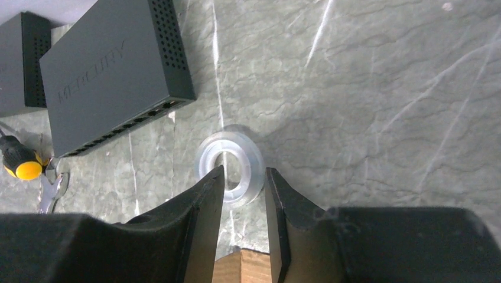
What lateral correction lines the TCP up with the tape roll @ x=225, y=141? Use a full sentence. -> The side offset from the fingertips to the tape roll @ x=225, y=141 works out to 1.3 centimetres to the left.
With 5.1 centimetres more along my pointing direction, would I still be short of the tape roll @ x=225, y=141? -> No.
